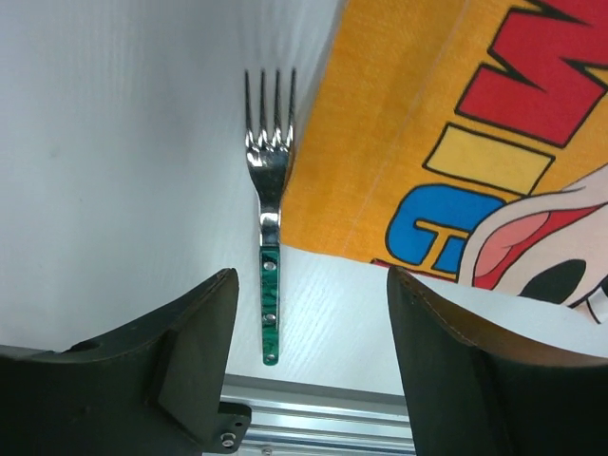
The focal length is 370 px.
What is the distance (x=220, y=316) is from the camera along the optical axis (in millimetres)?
121

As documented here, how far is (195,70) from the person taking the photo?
16.4 cm

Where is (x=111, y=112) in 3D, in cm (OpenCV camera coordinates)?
(-9.2, -5.4, 17.1)

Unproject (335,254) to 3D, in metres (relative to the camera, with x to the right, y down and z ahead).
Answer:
(0.016, 0.016, 0.228)

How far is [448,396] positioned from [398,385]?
270mm

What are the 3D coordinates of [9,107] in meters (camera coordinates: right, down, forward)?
(-0.136, -0.055, 0.167)

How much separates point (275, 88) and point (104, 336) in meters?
0.128

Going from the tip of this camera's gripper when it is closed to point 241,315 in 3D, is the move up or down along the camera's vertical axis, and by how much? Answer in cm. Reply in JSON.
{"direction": "down", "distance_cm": 4.1}

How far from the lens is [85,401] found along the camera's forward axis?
5.4cm

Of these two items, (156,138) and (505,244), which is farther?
(505,244)

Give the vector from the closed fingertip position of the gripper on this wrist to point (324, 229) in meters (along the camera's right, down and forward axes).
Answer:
(0.008, -0.019, 0.068)

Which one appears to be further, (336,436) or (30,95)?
(336,436)

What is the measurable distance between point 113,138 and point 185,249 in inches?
2.88

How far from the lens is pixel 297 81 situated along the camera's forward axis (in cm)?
17.0

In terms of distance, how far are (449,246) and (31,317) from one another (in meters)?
0.276

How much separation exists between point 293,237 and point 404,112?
0.300ft

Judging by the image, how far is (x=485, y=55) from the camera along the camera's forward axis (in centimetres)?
16.6

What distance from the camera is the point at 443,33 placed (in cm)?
16.0

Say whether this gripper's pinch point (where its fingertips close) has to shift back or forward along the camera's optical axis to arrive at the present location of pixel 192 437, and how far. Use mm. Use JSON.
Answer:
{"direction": "back", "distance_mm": 55}

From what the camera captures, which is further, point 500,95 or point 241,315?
point 241,315

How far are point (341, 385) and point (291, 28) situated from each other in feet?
0.902

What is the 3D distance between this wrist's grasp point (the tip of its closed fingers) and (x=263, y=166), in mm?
70

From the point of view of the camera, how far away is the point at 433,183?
204 mm

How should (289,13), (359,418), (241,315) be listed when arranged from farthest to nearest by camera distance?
(359,418) > (241,315) > (289,13)

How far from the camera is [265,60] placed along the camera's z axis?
164mm

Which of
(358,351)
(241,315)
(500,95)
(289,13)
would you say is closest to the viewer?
(289,13)

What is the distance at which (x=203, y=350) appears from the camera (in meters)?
0.104
